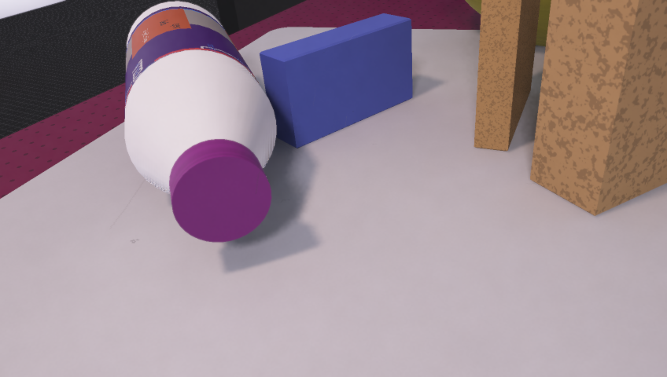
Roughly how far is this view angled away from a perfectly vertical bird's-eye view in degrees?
58
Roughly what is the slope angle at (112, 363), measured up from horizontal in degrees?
0
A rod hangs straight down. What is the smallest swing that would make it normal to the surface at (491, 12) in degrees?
90
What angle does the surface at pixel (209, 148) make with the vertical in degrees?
89
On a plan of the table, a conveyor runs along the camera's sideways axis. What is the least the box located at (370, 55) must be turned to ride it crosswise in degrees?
54
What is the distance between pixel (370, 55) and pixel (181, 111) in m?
0.11
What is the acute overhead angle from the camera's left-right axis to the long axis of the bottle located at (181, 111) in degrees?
72
